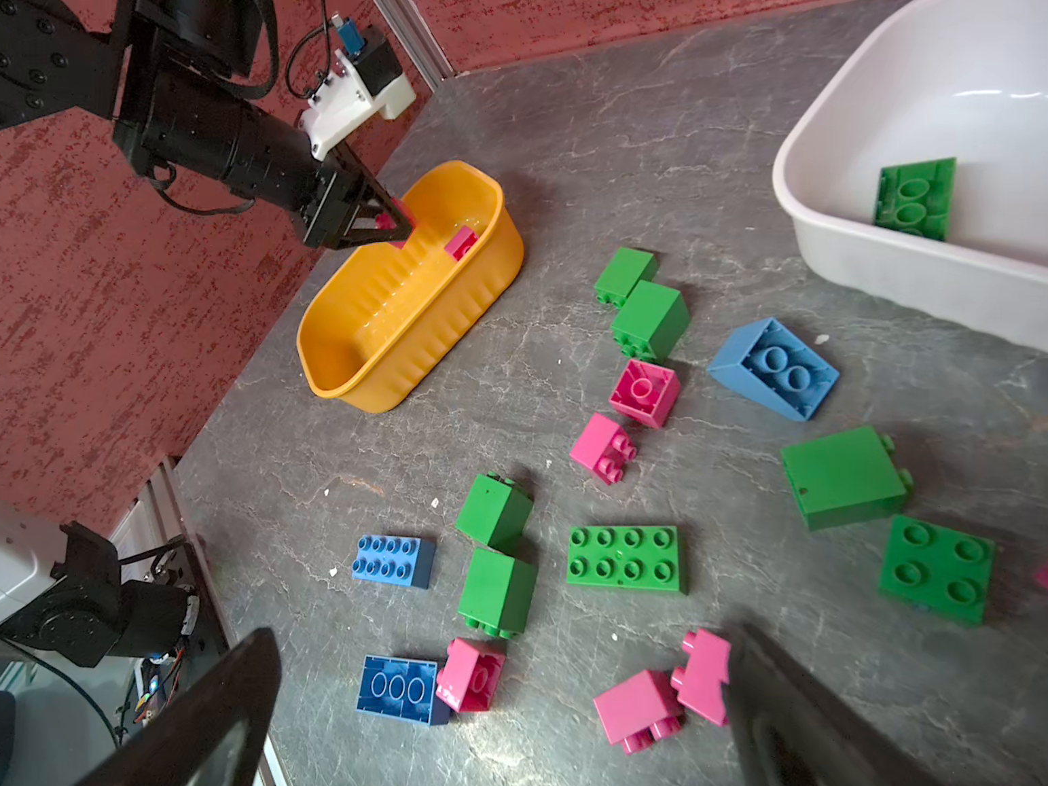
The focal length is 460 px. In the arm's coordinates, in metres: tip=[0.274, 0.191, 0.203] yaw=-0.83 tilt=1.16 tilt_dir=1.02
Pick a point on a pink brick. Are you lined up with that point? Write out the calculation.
Pink brick: pixel (636, 708)
Going straight down, the gripper lands at: (677, 697)
Offset right in the image ≈ -0.019 m
Offset up in the image ≈ -0.003 m
Image right, in the arm's axes = (cos(yaw), sin(yaw)) = (cos(-0.83), sin(-0.83)) = (0.675, -0.738)
Image up, in the arm's axes = (-sin(yaw), cos(yaw)) = (0.738, 0.675)
Move = offset right * image right + offset up * image up = -0.019 * (0.675, -0.738) + (-0.003) * (0.738, 0.675) = (-0.015, 0.012) m
Goal = tip + move = (0.274, 0.191) + (-0.015, 0.012) = (0.259, 0.203) m
Distance to move = sqrt((-0.015)^2 + 0.012^2) = 0.019 m
Lined up (within 0.02 m)? 0.019 < 0.02, so yes
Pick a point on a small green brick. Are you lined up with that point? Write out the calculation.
Small green brick: pixel (935, 575)
Going straight down, the gripper lands at: (677, 697)
Offset right in the image ≈ 0.109 m
Offset up in the image ≈ 0.037 m
Image right, in the arm's axes = (cos(yaw), sin(yaw)) = (cos(-0.83), sin(-0.83)) = (0.675, -0.738)
Image up, in the arm's axes = (-sin(yaw), cos(yaw)) = (0.738, 0.675)
Move = offset right * image right + offset up * image up = 0.109 * (0.675, -0.738) + 0.037 * (0.738, 0.675) = (0.101, -0.055) m
Goal = tip + move = (0.274, 0.191) + (0.101, -0.055) = (0.375, 0.136) m
Distance to move = sqrt(0.101^2 + (-0.055)^2) = 0.115 m
Lined up (within 0.02 m)? 0.115 >= 0.02, so no
